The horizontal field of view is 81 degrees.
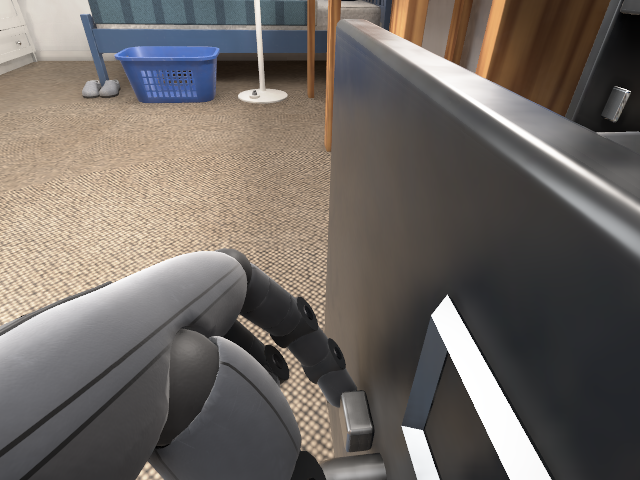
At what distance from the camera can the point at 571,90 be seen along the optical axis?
63.2 centimetres

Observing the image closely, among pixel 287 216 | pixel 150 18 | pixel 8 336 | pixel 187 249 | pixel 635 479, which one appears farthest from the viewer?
pixel 150 18

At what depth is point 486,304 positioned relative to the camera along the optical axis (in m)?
0.066

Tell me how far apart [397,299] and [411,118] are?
0.054 meters

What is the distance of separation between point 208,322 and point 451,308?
2.30 inches

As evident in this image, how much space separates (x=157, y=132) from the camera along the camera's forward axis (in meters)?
1.930

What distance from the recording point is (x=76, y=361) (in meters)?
0.060

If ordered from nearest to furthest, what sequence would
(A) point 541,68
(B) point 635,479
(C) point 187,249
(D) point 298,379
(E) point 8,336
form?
(B) point 635,479 < (E) point 8,336 < (A) point 541,68 < (D) point 298,379 < (C) point 187,249

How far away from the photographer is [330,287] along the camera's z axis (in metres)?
0.279

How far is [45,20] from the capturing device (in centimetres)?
317.8

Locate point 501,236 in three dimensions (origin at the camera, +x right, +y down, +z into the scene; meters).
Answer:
(0.029, -0.001, 0.061)

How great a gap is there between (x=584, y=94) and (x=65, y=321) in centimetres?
30.0

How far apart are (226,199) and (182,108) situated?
3.940 feet

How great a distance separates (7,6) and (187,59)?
1987 millimetres

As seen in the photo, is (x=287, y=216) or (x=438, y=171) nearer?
(x=438, y=171)

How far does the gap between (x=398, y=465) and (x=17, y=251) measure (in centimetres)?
133.9

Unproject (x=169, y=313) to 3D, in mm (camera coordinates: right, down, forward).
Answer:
(-33, 16, 83)

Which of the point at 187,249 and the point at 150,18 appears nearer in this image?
the point at 187,249

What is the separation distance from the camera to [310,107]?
92.07 inches

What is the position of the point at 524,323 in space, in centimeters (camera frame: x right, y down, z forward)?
(3.0, 1.2, 5.6)

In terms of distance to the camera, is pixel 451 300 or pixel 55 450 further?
pixel 451 300

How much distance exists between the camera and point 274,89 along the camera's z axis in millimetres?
2608

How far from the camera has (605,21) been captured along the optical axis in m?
0.226
